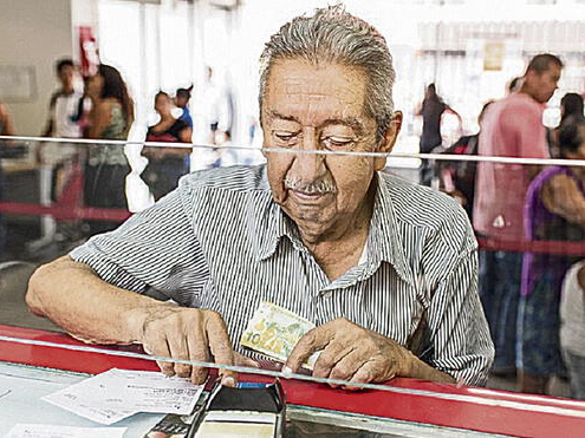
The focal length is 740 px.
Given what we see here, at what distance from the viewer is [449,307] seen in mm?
1306

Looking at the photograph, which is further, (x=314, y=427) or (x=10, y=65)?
(x=10, y=65)

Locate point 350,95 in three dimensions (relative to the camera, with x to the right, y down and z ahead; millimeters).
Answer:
(97, -207, 1227)

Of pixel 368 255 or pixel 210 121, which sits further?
pixel 210 121

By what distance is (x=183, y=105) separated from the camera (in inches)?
243

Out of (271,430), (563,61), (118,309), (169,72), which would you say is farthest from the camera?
(169,72)

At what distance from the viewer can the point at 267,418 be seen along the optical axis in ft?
2.85

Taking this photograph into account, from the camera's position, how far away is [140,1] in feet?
21.9

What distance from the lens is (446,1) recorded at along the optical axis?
558 centimetres

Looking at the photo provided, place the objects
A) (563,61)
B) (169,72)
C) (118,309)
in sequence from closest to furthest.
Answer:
(118,309) → (563,61) → (169,72)

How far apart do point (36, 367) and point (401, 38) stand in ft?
16.1

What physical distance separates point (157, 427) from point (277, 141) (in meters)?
0.54

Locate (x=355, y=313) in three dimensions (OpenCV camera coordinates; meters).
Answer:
(0.11, 0.17, 1.29)

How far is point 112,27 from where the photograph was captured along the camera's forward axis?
21.9ft

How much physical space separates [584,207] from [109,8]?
5527mm

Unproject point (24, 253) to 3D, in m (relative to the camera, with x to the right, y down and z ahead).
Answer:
(-0.62, 0.08, 1.69)

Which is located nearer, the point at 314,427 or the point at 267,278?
the point at 314,427

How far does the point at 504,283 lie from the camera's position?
91.8 inches

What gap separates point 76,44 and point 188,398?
6.40 m

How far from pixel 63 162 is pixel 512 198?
55.0 inches

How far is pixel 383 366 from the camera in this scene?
41.9 inches

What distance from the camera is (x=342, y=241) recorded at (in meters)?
1.34

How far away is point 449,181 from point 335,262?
0.74m
